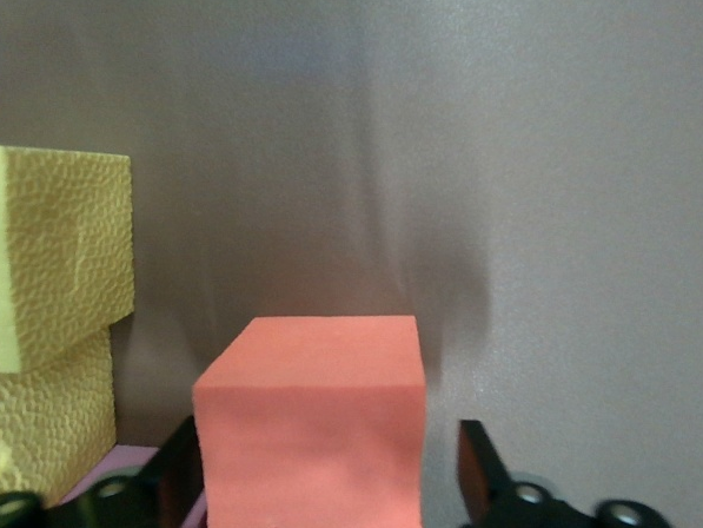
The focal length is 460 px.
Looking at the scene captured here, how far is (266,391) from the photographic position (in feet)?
0.38

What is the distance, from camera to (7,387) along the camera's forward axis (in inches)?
5.11

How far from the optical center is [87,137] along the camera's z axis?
0.17 meters

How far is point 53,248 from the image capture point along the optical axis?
131mm

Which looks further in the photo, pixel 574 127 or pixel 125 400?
pixel 125 400

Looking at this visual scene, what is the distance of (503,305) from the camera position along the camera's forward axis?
0.17 metres

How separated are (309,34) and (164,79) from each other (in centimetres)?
5.3

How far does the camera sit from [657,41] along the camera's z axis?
14.8 centimetres

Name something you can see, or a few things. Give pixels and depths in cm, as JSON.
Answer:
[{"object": "orange cube", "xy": [311, 441], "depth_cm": 11.6}]

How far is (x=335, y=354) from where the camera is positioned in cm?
13.4

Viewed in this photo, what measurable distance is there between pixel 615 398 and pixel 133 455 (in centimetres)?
19.3

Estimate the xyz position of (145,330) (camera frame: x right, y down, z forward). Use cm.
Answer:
(-8.0, 2.6, 17.9)

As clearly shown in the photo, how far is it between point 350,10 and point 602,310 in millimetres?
139

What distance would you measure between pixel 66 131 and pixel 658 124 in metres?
0.21

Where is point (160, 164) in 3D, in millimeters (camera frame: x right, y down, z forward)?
(-69, -36, 167)

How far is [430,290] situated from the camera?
0.17 meters
